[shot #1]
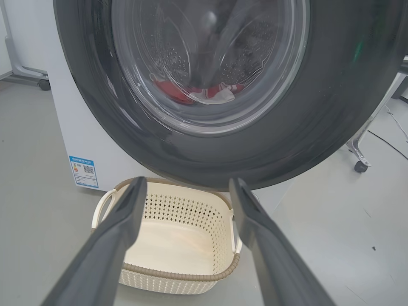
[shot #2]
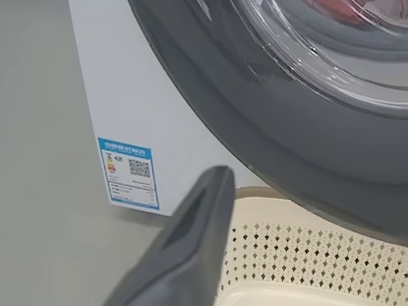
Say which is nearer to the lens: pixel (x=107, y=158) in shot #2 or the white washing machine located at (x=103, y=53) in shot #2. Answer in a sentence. It's the white washing machine located at (x=103, y=53) in shot #2.
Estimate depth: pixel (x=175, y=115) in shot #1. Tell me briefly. Roughly 43.7 cm.
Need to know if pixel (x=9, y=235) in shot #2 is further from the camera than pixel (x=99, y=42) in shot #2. Yes.
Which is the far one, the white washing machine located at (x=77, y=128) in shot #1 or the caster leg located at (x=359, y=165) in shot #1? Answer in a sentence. The caster leg sits farther back.
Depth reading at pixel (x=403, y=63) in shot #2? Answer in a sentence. Its depth is about 42.2 cm.
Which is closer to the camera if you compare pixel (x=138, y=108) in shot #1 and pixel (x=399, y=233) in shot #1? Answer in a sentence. Pixel (x=138, y=108) in shot #1 is closest.
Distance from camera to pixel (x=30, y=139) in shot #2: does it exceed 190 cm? No.
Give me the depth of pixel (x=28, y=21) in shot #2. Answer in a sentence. Pixel (x=28, y=21) in shot #2 sits about 114.7 cm away.
